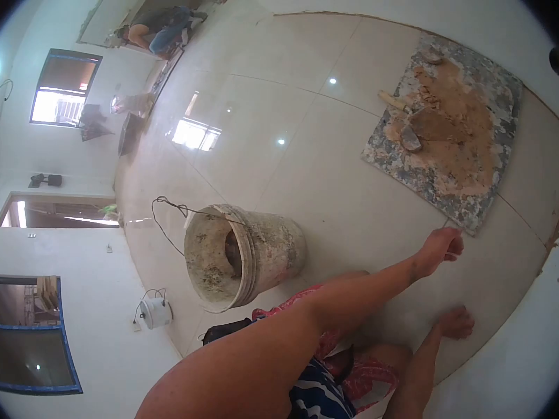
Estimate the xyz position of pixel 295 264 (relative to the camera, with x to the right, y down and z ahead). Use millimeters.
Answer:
(51, 175, 676)

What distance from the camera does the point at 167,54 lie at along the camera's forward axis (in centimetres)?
181.2

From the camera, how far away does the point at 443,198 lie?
468 mm

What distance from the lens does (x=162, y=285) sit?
1483 millimetres

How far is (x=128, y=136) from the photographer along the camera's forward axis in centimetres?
198.2

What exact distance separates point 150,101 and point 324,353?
269.3cm

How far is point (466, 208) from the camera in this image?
0.42 m

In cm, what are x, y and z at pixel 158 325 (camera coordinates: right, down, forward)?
(-90.6, 86.9, 125.5)

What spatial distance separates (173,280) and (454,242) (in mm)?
1663

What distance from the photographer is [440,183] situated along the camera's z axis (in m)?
0.47

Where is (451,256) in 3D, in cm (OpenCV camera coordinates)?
(39.6, 10.2, 36.7)

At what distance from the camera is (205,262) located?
68.7cm

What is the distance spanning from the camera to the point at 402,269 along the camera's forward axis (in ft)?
1.13

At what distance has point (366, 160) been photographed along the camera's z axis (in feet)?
2.02

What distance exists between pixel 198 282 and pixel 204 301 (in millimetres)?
82
